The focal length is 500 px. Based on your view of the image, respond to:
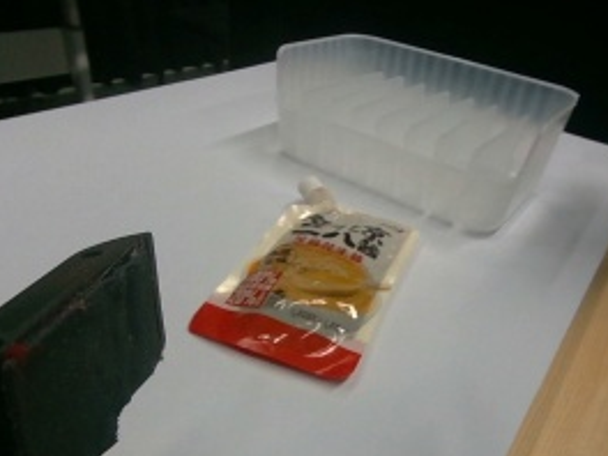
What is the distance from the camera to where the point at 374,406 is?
236mm

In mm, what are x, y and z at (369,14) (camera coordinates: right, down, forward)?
(158, -506, 1185)

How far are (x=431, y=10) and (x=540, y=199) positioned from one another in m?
0.739

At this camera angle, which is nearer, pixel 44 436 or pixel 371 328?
pixel 44 436

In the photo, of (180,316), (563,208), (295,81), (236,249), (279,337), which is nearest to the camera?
(279,337)

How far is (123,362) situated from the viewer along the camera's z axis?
0.269 feet

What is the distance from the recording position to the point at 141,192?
396 millimetres

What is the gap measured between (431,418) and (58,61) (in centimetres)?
186.1

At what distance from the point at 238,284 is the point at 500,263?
0.184m

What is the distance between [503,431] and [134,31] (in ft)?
8.390

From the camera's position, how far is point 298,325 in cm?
26.2

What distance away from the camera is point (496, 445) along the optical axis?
0.219m

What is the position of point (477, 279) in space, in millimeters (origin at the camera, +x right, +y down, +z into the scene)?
(117, 35, 324)

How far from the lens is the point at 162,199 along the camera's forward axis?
38.9 cm

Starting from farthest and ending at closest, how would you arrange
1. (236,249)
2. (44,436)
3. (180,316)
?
1. (236,249)
2. (180,316)
3. (44,436)

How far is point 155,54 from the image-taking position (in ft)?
8.258

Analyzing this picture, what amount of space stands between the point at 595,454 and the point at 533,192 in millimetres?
240

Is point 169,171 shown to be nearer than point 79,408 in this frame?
No

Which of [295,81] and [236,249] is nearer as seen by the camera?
[236,249]

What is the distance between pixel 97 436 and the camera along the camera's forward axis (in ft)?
0.249

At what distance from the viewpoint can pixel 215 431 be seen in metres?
0.222

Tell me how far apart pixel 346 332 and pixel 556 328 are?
0.436ft

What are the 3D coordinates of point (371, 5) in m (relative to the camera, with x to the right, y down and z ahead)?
(0.162, -0.522, 1.172)
